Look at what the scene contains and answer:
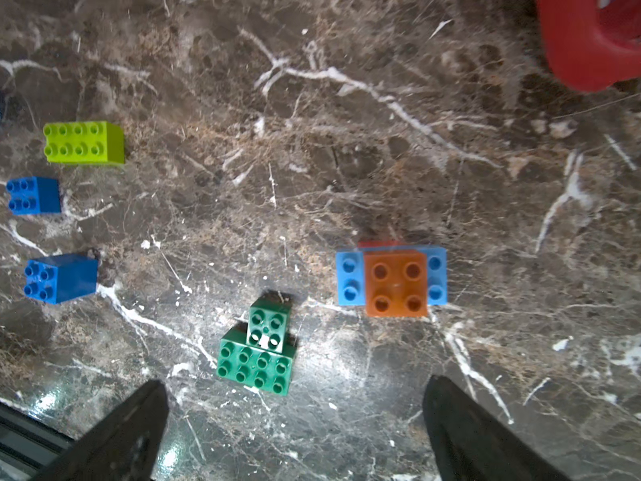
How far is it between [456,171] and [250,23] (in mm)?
201

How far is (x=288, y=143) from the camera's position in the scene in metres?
0.22

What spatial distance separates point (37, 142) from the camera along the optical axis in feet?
0.80

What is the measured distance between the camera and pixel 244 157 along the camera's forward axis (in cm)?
22.8

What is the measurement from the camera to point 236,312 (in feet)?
0.79

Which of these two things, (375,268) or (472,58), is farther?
(472,58)

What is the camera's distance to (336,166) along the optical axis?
0.731 ft

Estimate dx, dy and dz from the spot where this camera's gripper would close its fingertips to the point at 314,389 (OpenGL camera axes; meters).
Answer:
(0.002, -0.073, -0.145)

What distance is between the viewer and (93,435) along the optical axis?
0.198 feet

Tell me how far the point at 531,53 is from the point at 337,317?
0.23 metres

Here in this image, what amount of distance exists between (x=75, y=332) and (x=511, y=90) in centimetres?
43.9

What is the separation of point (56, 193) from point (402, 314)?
1.079 ft

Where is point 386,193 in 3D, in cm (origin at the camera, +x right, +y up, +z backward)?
(5.2, 3.5, -22.2)

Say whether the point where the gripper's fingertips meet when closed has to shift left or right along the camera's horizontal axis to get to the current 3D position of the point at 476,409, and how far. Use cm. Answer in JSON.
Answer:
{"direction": "right", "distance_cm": 5.4}

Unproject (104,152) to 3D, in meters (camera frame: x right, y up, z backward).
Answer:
(-0.189, 0.072, -0.218)

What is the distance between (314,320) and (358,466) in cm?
12.8

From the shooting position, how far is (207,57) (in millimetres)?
224

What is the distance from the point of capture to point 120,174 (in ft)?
0.79

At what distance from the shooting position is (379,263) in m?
0.15

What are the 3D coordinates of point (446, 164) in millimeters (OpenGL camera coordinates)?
(95, 54, -216)

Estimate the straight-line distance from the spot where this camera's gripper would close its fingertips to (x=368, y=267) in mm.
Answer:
74

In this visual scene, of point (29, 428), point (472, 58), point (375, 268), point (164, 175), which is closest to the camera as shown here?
point (375, 268)

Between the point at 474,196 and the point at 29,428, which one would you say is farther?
the point at 29,428

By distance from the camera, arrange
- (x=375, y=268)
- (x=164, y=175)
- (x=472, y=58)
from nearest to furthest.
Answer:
(x=375, y=268)
(x=472, y=58)
(x=164, y=175)

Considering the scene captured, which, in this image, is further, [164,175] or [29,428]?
[29,428]

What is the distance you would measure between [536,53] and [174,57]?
28.4 centimetres

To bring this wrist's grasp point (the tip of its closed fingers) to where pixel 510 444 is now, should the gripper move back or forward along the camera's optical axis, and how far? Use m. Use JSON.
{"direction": "back", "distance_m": 0.023}
